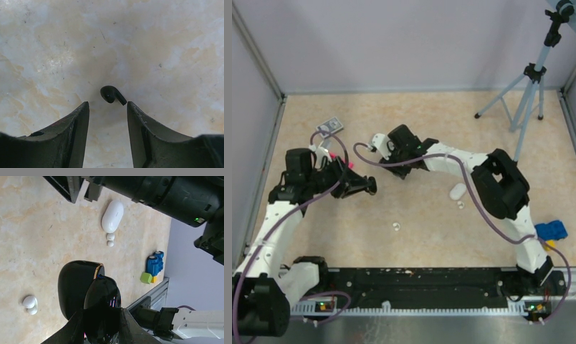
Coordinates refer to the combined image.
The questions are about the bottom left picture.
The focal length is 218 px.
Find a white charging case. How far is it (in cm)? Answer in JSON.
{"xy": [112, 215], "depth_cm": 40.9}
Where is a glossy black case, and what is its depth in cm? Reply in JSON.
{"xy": [102, 306], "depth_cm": 12.9}
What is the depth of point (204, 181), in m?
0.187
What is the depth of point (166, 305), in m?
0.957
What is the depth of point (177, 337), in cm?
56.4
